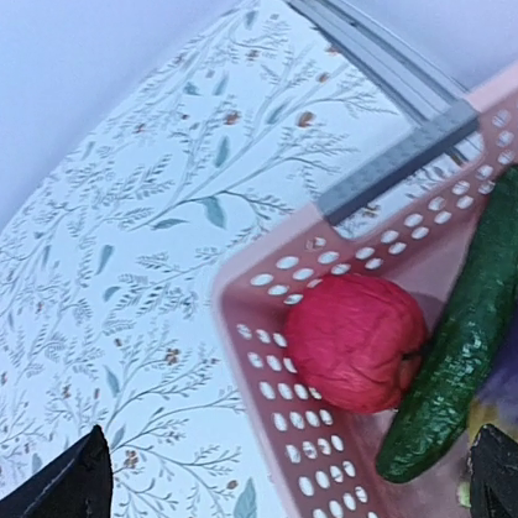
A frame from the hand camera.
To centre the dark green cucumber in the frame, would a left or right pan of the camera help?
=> right
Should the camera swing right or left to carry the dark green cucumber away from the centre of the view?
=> left
